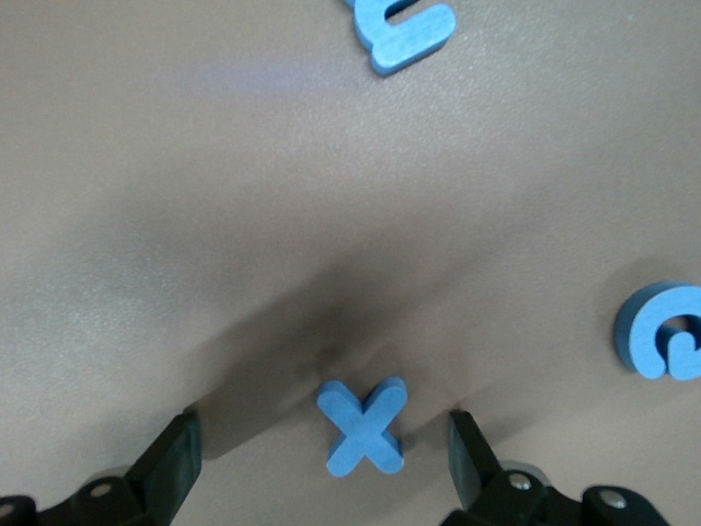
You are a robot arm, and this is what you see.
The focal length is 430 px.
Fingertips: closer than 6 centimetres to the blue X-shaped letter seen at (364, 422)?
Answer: Yes
